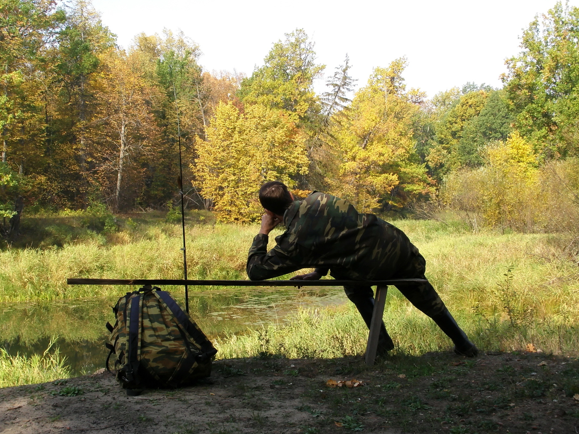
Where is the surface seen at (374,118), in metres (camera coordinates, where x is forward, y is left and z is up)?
(41.67, -6.75, 7.79)

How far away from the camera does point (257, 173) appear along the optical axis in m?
34.9

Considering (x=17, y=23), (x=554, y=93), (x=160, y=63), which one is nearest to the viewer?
(x=17, y=23)

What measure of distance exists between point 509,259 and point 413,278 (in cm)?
990

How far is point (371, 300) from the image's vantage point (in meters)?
4.98

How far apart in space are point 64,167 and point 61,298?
23.2m

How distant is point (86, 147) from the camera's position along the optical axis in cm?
3663

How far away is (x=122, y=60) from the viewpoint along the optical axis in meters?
40.3

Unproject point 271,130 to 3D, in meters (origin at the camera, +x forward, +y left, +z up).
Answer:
(35.60, 1.21, 5.85)

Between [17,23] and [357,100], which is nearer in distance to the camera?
[17,23]

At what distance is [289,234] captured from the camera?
415 cm

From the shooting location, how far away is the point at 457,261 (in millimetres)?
14329

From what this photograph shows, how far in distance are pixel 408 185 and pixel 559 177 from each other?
38302 mm

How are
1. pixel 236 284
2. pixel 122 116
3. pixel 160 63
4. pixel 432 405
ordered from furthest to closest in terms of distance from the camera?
pixel 160 63
pixel 122 116
pixel 236 284
pixel 432 405

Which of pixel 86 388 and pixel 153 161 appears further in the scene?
pixel 153 161

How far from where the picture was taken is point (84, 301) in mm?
15550

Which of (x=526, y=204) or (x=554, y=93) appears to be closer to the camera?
(x=526, y=204)

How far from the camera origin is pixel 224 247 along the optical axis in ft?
66.8

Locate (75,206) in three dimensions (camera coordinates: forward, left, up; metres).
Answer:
(35.28, 14.44, 0.71)

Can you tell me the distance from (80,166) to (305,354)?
115 ft

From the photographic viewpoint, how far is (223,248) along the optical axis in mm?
20210

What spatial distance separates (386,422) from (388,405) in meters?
0.36

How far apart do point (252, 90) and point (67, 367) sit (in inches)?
1520
